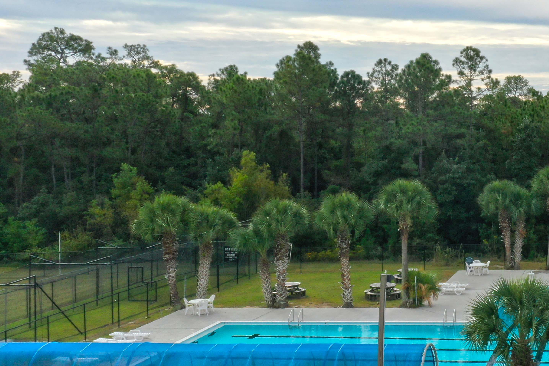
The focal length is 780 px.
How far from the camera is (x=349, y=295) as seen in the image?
34920 mm

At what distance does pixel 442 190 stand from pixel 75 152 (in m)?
29.6

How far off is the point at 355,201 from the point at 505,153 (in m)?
27.8

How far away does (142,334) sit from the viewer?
1148 inches

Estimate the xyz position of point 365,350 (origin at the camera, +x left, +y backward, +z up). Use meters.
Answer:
(-2.04, -17.68, -3.75)

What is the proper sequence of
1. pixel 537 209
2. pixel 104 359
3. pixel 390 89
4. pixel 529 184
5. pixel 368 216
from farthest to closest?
1. pixel 390 89
2. pixel 529 184
3. pixel 537 209
4. pixel 368 216
5. pixel 104 359

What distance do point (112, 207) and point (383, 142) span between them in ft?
67.7

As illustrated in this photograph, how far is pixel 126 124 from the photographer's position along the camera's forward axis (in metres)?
64.5

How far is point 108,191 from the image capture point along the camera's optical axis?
211ft

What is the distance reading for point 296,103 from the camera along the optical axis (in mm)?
61271

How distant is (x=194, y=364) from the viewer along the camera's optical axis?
18.0 meters

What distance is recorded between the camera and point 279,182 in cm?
5785

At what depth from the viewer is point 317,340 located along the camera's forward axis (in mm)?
28877

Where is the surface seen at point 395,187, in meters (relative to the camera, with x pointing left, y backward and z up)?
(-5.52, -35.61, -0.23)

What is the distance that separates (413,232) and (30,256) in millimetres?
26200

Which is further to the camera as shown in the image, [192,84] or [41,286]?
[192,84]

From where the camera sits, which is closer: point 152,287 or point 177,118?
point 152,287

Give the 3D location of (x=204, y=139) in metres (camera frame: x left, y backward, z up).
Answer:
(5.67, -65.60, 3.65)

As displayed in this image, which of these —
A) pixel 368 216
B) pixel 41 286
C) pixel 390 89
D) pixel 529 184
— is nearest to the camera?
pixel 41 286

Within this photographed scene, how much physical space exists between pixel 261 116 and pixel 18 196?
20453 mm

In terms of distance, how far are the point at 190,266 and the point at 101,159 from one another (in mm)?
28368

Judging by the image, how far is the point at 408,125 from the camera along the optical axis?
5812 cm
